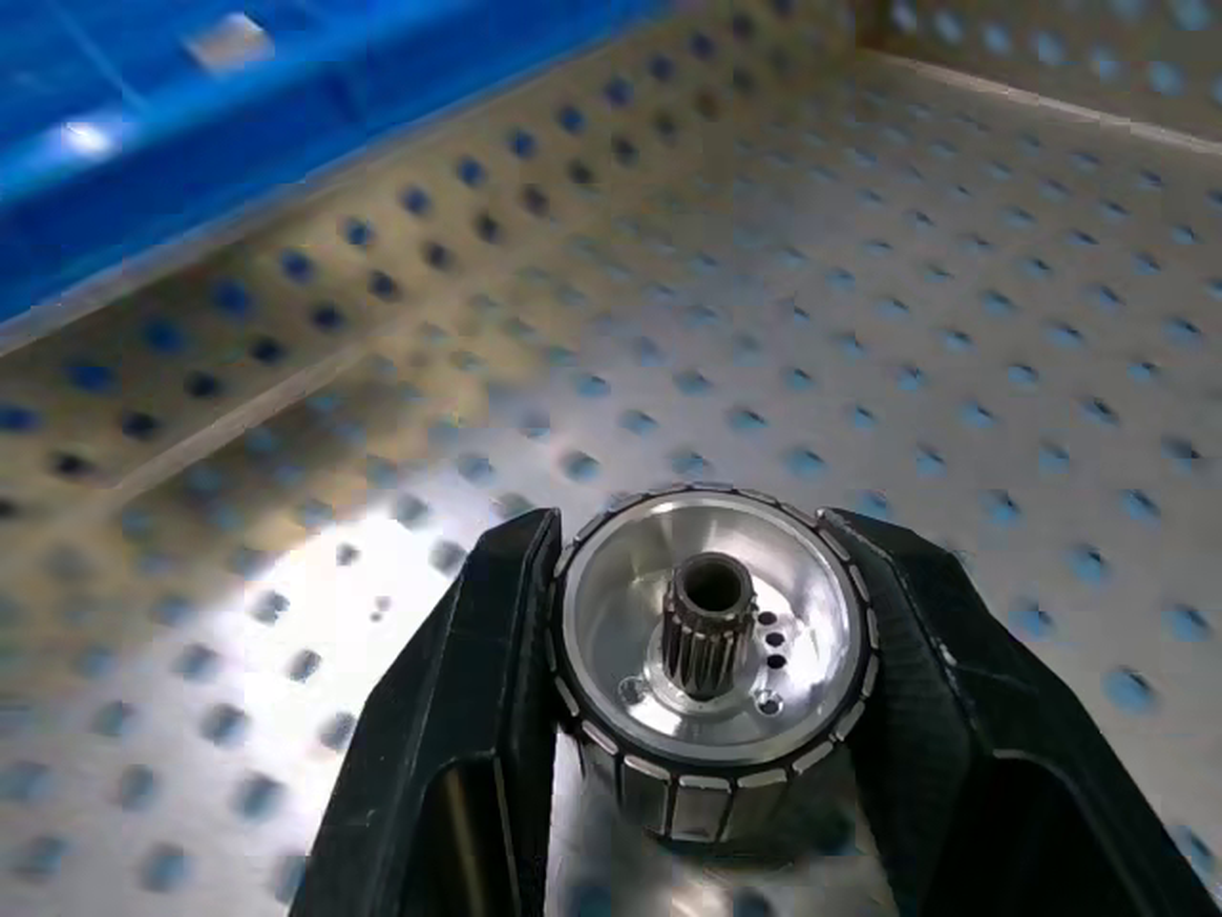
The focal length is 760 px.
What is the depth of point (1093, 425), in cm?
13.8
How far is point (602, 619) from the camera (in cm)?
8.5
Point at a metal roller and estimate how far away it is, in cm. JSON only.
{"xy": [713, 650], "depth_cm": 7.5}
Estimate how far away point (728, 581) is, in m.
0.078
